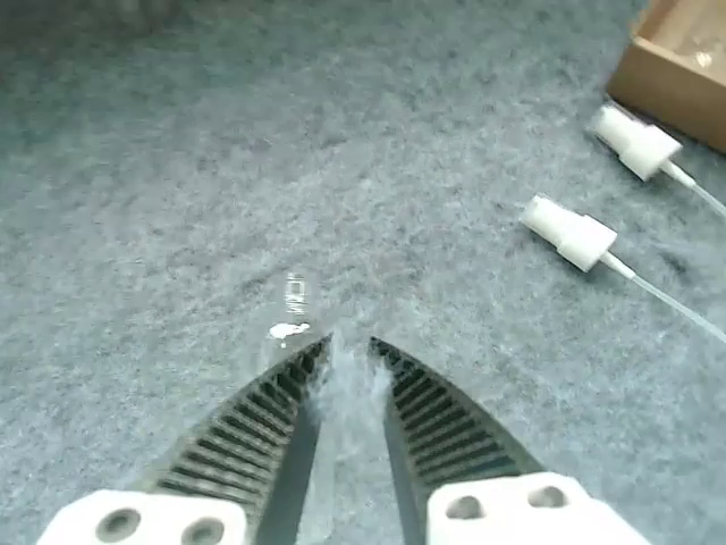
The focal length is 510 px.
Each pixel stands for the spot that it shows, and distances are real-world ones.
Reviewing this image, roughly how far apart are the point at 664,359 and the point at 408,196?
15.1cm

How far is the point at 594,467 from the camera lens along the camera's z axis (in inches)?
9.01

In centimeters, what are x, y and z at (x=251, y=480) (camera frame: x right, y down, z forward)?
(-1.9, 3.6, 8.7)

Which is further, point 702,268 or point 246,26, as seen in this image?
point 246,26

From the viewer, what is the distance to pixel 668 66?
0.257 metres

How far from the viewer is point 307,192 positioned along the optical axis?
300mm

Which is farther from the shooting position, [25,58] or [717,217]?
[25,58]

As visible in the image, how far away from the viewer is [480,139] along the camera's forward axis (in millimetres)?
302

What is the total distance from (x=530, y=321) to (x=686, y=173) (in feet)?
0.401

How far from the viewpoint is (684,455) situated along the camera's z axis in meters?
0.227

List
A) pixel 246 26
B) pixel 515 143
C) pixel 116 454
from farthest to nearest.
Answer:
pixel 246 26 → pixel 515 143 → pixel 116 454

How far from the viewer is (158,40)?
1.190 feet

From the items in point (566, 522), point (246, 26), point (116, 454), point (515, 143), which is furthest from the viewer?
point (246, 26)

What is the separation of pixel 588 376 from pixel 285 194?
7.40 inches

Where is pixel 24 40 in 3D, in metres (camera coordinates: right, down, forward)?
(-0.251, -0.170, 0.379)

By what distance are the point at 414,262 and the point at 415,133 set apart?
0.279ft

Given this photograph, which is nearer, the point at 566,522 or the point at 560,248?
the point at 566,522

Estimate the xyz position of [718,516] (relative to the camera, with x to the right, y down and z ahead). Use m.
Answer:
(0.152, 0.105, 0.217)

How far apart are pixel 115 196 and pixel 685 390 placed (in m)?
0.324

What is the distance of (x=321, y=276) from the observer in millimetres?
278

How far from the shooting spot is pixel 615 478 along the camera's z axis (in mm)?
226

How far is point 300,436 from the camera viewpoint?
0.105m

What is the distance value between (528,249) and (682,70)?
0.375 ft
